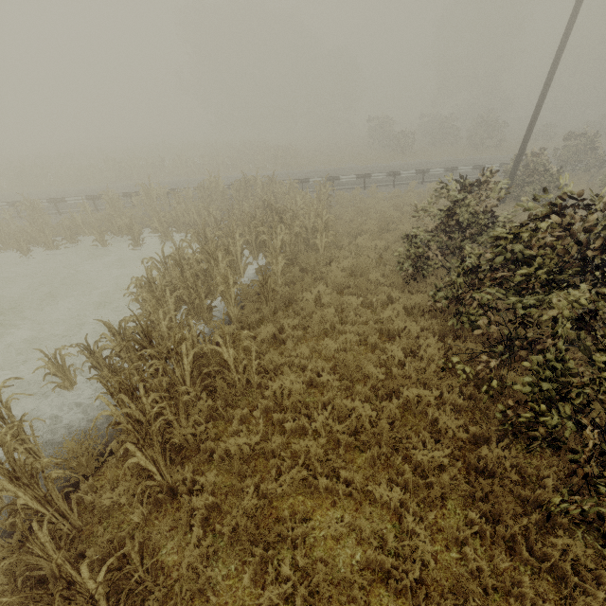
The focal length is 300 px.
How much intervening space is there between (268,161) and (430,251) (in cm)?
2437

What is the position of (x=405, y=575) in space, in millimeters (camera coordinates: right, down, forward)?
(1197, 3173, 3531)

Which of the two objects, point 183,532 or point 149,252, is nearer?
point 183,532

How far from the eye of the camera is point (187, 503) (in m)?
4.24

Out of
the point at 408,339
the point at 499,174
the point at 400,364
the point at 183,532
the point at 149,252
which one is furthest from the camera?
the point at 499,174

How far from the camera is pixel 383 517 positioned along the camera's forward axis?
431 cm

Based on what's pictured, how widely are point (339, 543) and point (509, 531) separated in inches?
88.2

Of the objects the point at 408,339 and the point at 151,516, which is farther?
the point at 408,339

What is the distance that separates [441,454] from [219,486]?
340 cm

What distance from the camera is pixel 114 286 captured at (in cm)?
1166

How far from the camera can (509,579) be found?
146 inches

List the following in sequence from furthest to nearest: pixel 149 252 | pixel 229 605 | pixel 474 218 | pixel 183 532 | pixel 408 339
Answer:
1. pixel 149 252
2. pixel 474 218
3. pixel 408 339
4. pixel 183 532
5. pixel 229 605

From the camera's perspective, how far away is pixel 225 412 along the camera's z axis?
592 cm

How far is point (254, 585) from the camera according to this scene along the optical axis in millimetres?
3715

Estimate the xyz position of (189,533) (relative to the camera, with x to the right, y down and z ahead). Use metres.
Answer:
(-1.59, 3.23, 4.25)

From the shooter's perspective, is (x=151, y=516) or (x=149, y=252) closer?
(x=151, y=516)

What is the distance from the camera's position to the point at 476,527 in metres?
3.91

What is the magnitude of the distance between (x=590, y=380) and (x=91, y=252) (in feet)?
58.8

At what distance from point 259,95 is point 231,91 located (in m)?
6.03

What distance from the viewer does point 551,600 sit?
354cm
